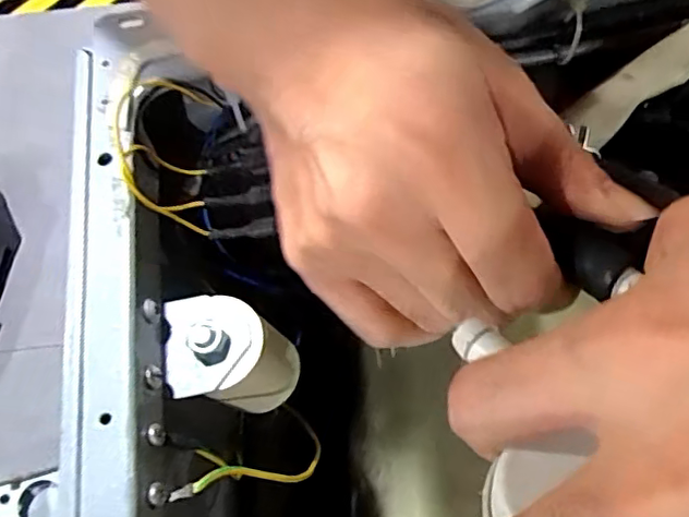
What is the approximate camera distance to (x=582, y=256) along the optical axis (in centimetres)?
15.5

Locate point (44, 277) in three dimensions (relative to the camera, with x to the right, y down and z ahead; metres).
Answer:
(-0.551, 0.041, 1.285)

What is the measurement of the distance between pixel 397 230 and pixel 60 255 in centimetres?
133.3

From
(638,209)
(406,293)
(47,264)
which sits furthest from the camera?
(47,264)

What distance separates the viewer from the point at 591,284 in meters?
0.155

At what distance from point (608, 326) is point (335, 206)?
0.280 feet

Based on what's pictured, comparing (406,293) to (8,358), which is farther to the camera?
(8,358)

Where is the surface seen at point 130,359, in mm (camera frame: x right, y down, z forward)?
(-68, 34, 217)

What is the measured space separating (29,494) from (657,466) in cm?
104.4

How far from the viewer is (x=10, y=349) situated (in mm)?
1155

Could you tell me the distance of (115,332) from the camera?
0.220 metres

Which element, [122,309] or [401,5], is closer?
[401,5]

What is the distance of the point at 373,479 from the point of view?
382mm

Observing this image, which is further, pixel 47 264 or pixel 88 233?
pixel 47 264

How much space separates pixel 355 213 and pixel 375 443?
0.258 m

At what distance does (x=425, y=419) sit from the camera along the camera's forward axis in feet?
1.138

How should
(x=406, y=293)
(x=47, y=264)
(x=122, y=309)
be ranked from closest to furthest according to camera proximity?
(x=406, y=293) < (x=122, y=309) < (x=47, y=264)

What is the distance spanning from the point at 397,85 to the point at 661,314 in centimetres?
9.2

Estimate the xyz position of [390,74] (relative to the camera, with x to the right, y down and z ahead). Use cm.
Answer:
(1.3, -4.6, 15.7)

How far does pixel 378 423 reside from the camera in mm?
384

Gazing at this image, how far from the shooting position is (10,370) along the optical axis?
3.687 ft

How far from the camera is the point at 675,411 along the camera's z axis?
0.082 m

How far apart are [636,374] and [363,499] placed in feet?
1.084
